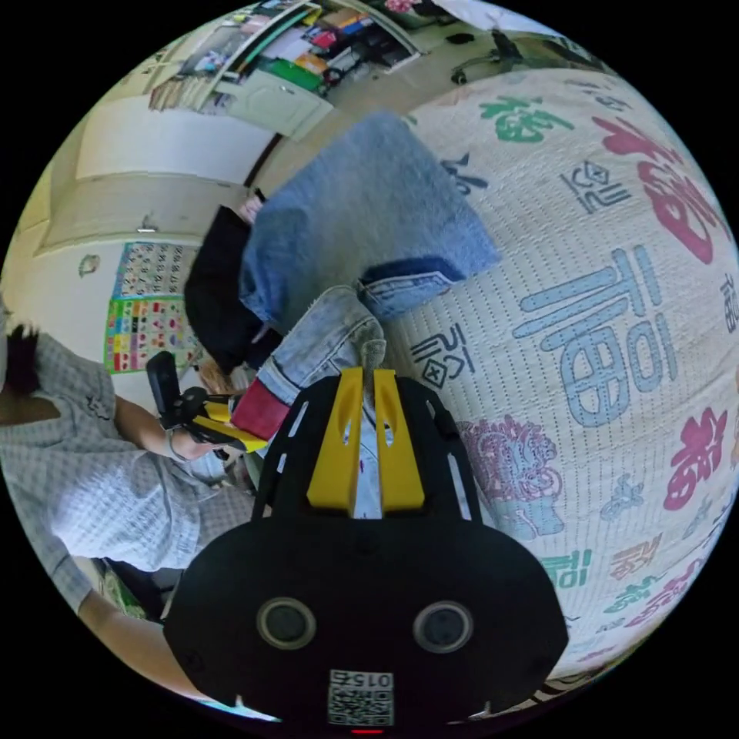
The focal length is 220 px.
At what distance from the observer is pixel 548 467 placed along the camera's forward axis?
171mm

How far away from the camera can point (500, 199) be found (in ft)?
0.521

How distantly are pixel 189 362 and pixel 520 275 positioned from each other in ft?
5.430

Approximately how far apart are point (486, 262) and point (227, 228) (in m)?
0.396

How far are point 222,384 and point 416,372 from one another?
1092mm

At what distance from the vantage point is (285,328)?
285 mm

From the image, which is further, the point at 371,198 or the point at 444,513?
the point at 371,198

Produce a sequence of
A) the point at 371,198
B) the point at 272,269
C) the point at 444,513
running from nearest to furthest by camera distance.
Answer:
the point at 444,513
the point at 371,198
the point at 272,269

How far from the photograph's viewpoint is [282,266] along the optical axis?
0.256m

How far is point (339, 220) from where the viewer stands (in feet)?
0.746

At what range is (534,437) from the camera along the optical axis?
18.0 centimetres

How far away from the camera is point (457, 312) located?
21.2 cm

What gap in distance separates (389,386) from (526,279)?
0.584 feet

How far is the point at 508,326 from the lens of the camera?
18.4cm

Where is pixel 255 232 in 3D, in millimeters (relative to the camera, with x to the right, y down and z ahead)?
(-181, -217, 264)

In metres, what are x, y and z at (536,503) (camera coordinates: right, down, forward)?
(0.183, 0.142, 0.177)

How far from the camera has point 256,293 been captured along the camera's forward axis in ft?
0.859

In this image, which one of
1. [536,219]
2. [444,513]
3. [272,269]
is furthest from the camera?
[272,269]

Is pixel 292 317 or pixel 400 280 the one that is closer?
pixel 400 280

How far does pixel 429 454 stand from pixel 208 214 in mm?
2417

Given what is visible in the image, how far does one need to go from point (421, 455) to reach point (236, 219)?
43.9cm

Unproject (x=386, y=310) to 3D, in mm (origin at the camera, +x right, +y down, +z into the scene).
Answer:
(15, -69, 227)

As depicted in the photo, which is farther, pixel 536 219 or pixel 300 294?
pixel 300 294
